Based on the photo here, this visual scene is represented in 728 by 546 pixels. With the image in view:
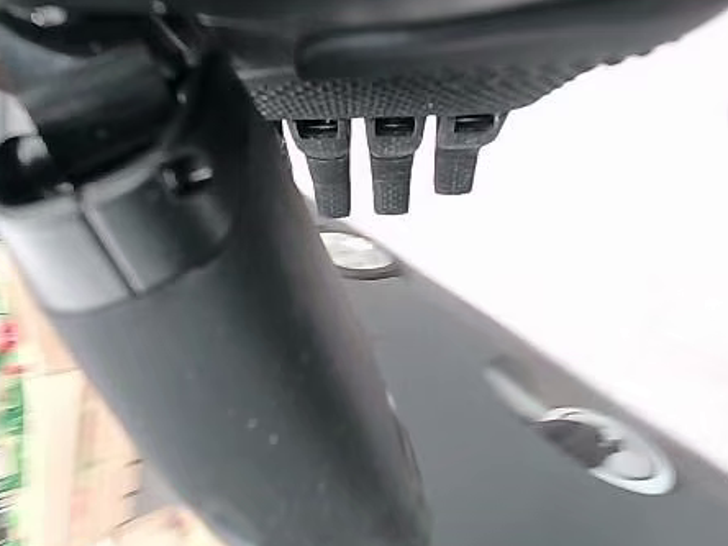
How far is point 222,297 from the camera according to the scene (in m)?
0.061

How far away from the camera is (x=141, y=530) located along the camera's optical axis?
431mm

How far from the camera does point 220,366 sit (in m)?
0.065

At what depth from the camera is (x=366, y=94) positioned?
0.074 metres

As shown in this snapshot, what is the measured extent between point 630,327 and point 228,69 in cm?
65.4

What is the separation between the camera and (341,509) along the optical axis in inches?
3.42

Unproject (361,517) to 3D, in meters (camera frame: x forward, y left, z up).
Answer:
(0.090, 0.001, -0.044)

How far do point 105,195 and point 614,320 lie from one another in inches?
26.28

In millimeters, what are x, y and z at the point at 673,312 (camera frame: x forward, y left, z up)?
(584, -344, -44)

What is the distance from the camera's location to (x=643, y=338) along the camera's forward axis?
1.989ft

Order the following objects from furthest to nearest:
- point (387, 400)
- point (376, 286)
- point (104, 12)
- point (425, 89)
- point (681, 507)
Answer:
point (376, 286), point (681, 507), point (387, 400), point (425, 89), point (104, 12)

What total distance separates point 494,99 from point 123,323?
0.210 ft

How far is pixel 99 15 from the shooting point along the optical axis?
0.050m

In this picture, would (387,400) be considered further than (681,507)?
No

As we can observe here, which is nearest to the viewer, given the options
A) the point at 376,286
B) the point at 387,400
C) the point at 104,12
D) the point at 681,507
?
the point at 104,12

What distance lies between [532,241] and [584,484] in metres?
0.305

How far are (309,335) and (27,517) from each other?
0.803m

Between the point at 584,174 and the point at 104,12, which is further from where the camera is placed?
the point at 584,174

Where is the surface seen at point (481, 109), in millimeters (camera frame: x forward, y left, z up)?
(84, -19, 28)

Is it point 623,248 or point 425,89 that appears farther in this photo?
point 623,248

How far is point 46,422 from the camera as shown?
0.599 m

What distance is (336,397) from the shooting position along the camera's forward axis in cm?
8.0

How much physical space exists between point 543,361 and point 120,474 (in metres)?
0.634
